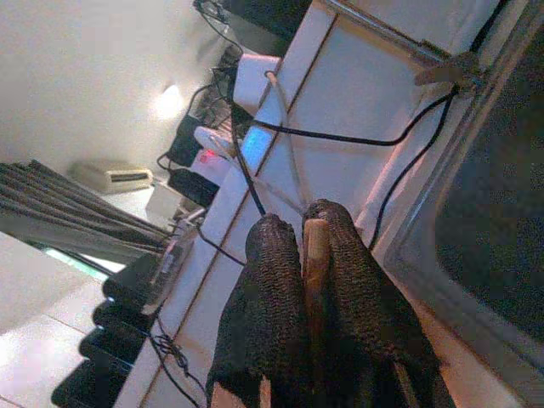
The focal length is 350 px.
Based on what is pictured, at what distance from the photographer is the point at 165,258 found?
0.452 meters

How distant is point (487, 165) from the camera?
389 millimetres

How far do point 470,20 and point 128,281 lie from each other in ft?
2.119

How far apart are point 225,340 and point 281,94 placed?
0.426 metres

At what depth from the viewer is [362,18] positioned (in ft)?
1.349

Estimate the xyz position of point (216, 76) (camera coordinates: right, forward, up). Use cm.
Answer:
(-8.3, 48.5, 18.2)

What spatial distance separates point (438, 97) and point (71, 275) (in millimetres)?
1179

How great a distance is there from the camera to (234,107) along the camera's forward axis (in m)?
0.489

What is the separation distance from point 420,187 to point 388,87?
13.9 cm

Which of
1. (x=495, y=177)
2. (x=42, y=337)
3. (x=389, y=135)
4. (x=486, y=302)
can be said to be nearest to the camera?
(x=486, y=302)

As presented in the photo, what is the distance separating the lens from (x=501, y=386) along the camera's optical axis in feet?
0.672

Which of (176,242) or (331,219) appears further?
(176,242)

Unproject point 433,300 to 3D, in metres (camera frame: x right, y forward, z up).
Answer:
(0.145, 0.314, -0.088)

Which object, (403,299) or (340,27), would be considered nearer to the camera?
(403,299)

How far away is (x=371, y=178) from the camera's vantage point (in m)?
0.480

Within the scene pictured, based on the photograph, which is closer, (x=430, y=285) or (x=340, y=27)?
(x=430, y=285)

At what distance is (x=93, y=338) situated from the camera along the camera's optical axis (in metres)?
0.590

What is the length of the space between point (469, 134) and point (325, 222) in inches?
15.29

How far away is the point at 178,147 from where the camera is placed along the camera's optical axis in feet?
1.744

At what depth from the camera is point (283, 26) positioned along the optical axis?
549 millimetres

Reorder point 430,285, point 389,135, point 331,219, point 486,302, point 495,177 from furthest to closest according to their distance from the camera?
point 389,135 → point 495,177 → point 430,285 → point 486,302 → point 331,219

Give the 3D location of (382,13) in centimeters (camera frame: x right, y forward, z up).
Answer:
(14.6, 46.5, 26.2)

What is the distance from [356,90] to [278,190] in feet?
0.558
